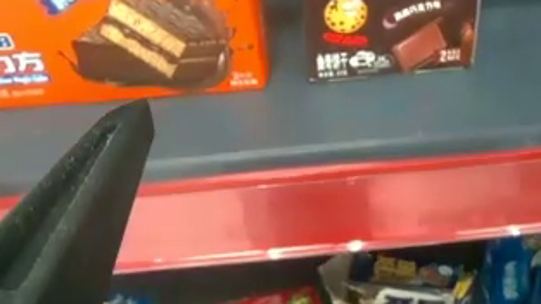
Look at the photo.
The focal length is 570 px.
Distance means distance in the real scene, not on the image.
Query: Give me the direct distance from pixel (391, 120) to pixel (201, 85).
Result: In the real scene, pixel (391, 120) and pixel (201, 85) are separated by 10.2 cm, point to point.
Query: what depth is pixel (37, 239) at
Result: The camera sees pixel (37, 239) at a depth of 9.4 cm.
Query: What's the camera's distance to pixel (201, 85)?
Result: Pixel (201, 85) sits 30.5 cm from the camera.
Query: Between pixel (538, 6) and pixel (405, 99), what's closest to the camera?
Result: When pixel (538, 6) and pixel (405, 99) are compared by distance to the camera, the closer is pixel (405, 99).
Query: So how far away from us is pixel (192, 68) in this picture?
Result: The range from the camera to pixel (192, 68) is 30.0 cm.
